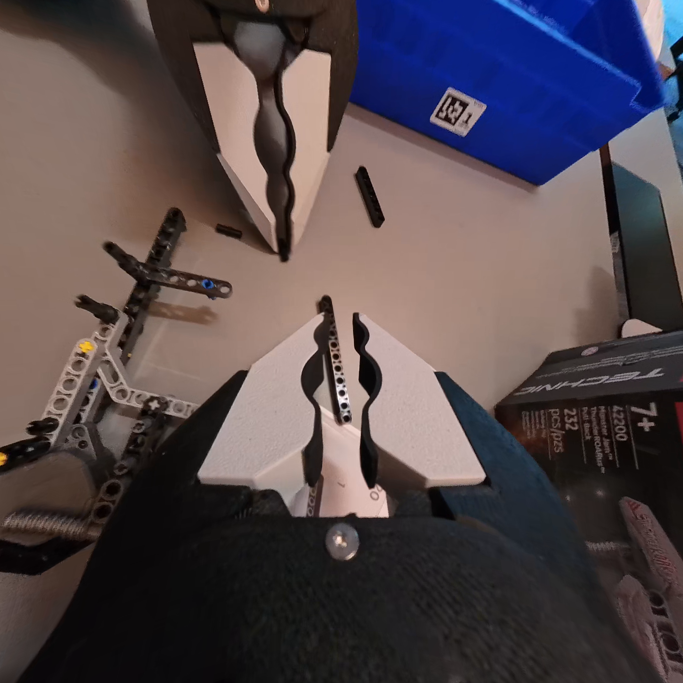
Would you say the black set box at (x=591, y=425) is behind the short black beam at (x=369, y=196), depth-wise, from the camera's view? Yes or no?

No.

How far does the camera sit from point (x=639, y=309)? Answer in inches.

Approx. 12.5 in.

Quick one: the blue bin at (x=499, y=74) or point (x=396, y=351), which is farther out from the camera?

The blue bin at (x=499, y=74).

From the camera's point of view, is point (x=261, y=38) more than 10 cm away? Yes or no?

Yes.

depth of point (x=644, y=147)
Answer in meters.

Approx. 0.440 m.

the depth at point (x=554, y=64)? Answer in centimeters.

Approx. 22.0 cm.

